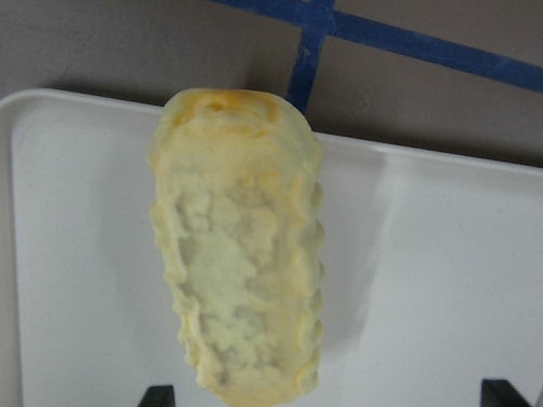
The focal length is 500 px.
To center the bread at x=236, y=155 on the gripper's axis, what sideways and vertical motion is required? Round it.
1 in left; 3 in up
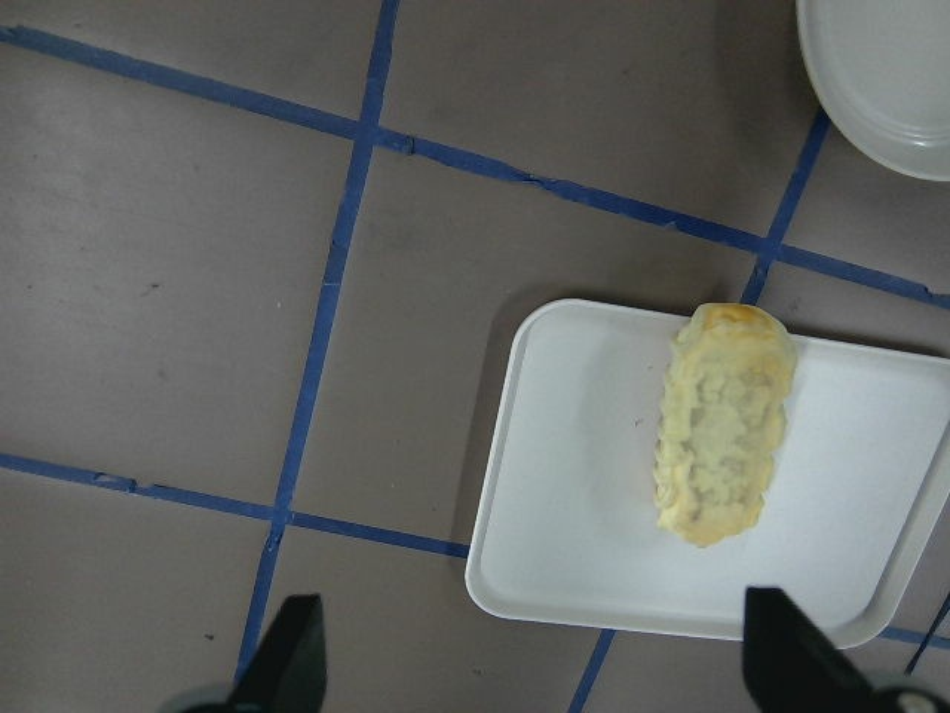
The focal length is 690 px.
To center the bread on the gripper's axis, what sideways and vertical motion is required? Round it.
5 in right; 1 in up
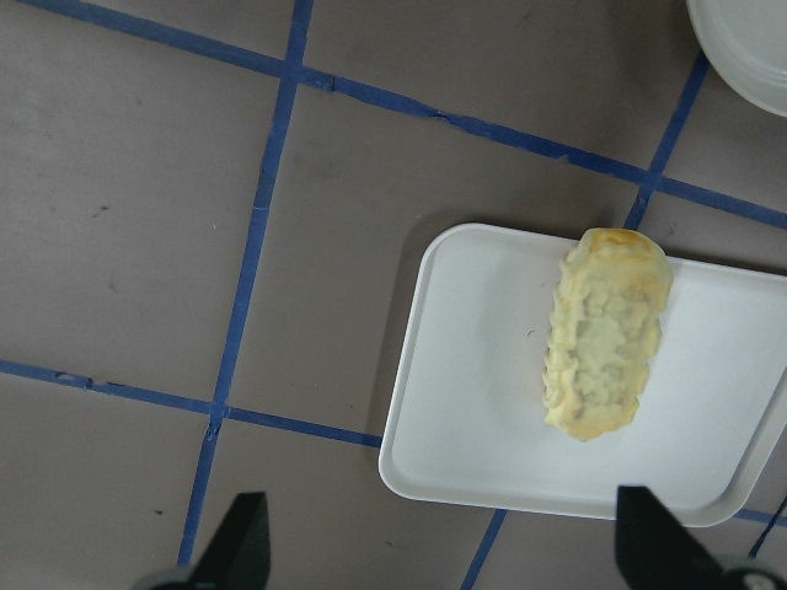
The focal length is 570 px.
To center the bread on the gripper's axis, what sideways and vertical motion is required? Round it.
5 in right; 2 in up
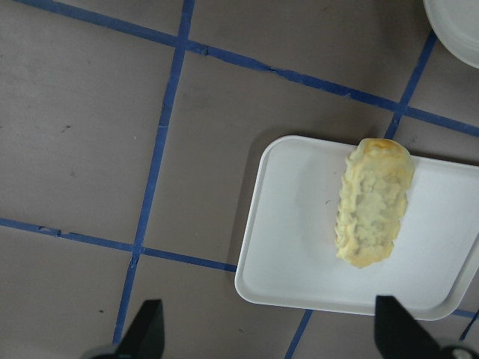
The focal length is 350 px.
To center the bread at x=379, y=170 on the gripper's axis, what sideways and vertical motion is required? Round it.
5 in right; 2 in up
